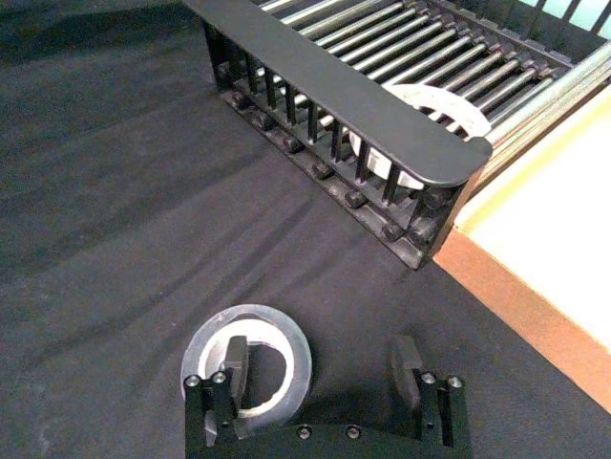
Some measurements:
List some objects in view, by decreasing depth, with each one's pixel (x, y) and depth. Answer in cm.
1. white tape roll: [471, 120], 26.0 cm
2. gray tape roll: [265, 325], 18.5 cm
3. black dish rack: [307, 76], 18.3 cm

